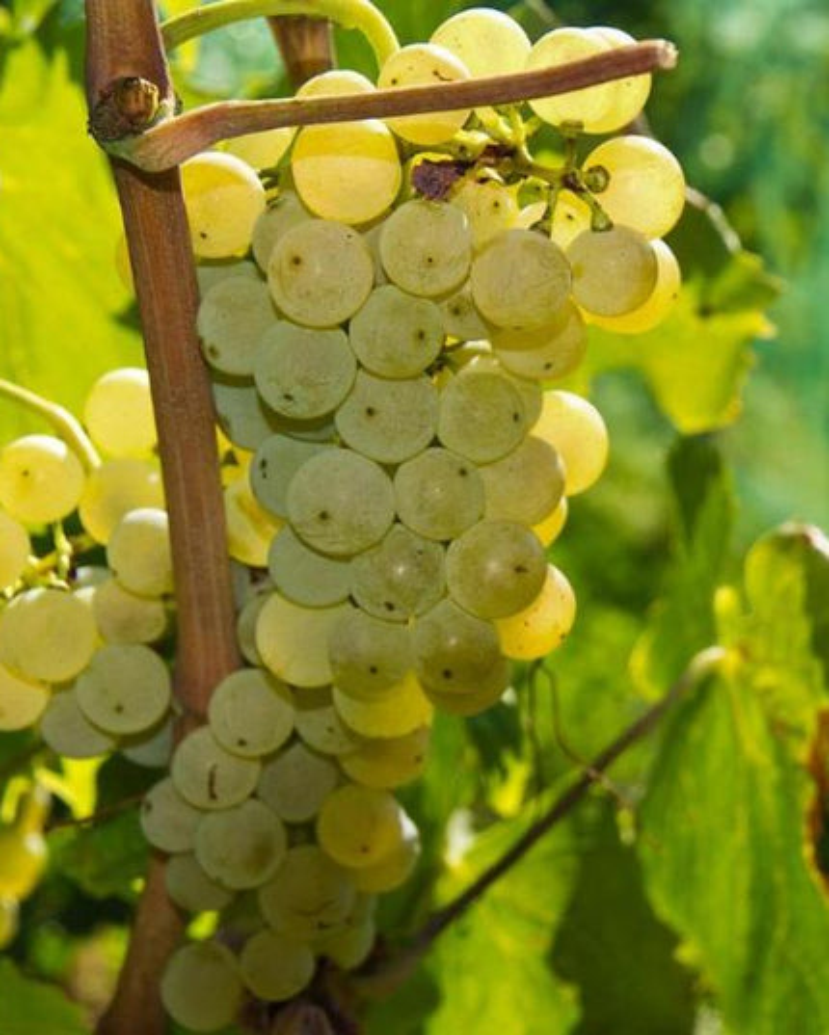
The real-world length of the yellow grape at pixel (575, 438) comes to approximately 0.6 inches.
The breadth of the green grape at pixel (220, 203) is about 0.6 inches.
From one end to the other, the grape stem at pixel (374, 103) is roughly 2.9 inches.
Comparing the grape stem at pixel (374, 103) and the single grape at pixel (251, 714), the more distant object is the single grape.
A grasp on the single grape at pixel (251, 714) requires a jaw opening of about 0.5 inches.
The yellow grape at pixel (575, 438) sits 16.2 inches from the camera.
